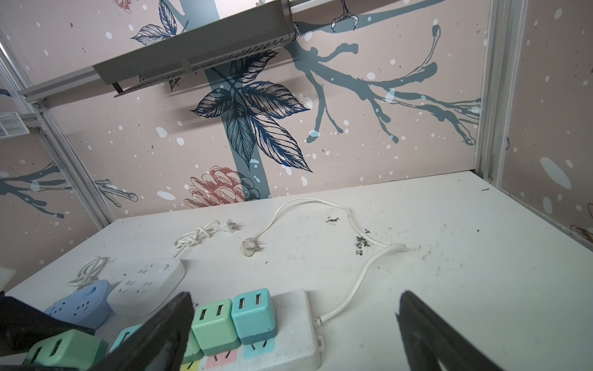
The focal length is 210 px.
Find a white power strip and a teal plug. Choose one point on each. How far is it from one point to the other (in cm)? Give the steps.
White power strip: pixel (291, 352), depth ~ 21.6 cm
Teal plug: pixel (254, 312), depth ~ 21.5 cm
Offset in the image plane ~ 5.5 cm
Depth offset = 21.6 - 21.5 = 0.1 cm
Distance = sqrt(offset in the image plane**2 + depth offset**2) = sqrt(5.5**2 + 0.1**2) = 5.5 cm
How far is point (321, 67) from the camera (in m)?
0.508
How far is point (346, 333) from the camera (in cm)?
24.8
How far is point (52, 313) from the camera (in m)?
0.344
